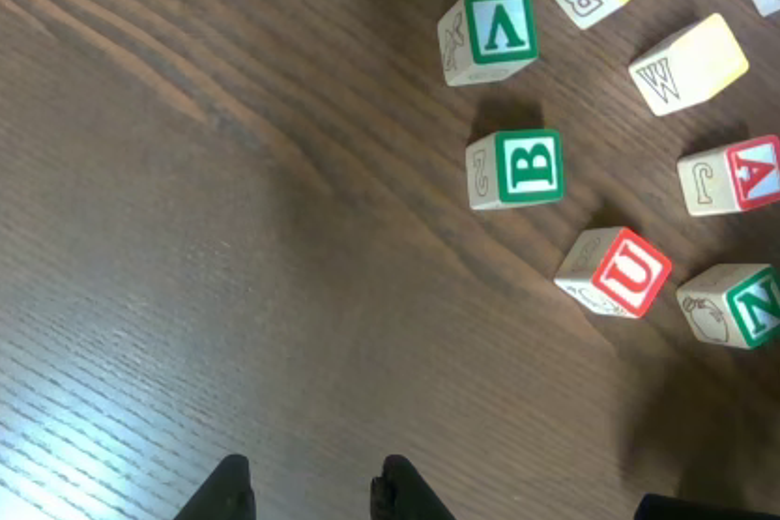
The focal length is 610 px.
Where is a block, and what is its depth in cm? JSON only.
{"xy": [614, 272], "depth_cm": 26.2}
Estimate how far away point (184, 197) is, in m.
0.26
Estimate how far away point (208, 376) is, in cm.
26.6
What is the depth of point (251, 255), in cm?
26.9
